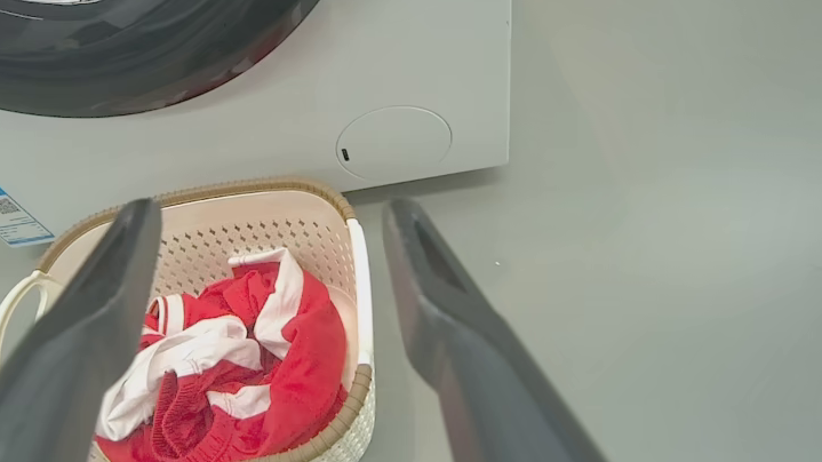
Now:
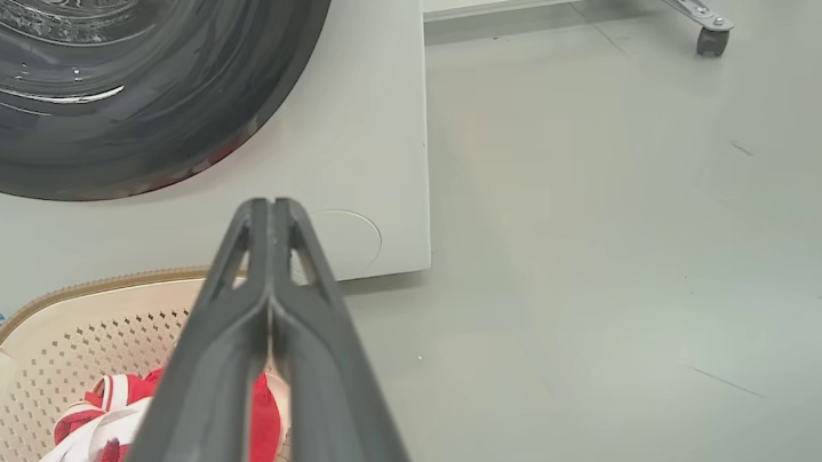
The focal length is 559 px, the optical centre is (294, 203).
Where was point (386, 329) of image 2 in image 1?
[460, 233]
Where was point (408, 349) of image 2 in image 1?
[483, 255]
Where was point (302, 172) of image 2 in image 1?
[356, 62]
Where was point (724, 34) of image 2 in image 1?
out of view
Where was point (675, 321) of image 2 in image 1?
[801, 216]
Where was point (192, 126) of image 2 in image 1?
[225, 19]
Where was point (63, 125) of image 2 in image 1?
[72, 31]
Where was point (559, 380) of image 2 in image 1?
[660, 287]
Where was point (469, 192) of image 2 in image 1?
[549, 70]
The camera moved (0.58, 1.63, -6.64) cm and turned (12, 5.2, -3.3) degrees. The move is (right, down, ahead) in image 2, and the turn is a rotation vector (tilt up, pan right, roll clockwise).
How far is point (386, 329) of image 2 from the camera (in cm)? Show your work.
In image 1: (460, 233)
Lens distortion: small
Corrected for the turn = (460, 233) rotated by (-12, -5.2, 3.3) degrees = (405, 360)
Disparity in y = 360 − 329 = 31 px
Pixels from centre = 360 − 203 = 157 px
Depth = (focal length × move down − pixels from centre × move ahead) / disparity = (559 × 1.63 − 157 × (-6.64)) / 31 = (911.17 − (-1042.48)) / 31 = 1953.65 / 31 = 63.0 cm
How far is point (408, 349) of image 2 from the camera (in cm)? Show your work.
In image 1: (483, 255)
Lens distortion: small
Corrected for the turn = (483, 255) rotated by (-12, -5.2, 3.3) degrees = (428, 384)
Disparity in y = 384 − 349 = 35 px
Pixels from centre = 384 − 203 = 181 px
Depth = (focal length × move down − pixels from centre × move ahead) / disparity = (559 × 1.63 − 181 × (-6.64)) / 35 = (911.17 − (-1201.84)) / 35 = 2113.01 / 35 = 60.4 cm
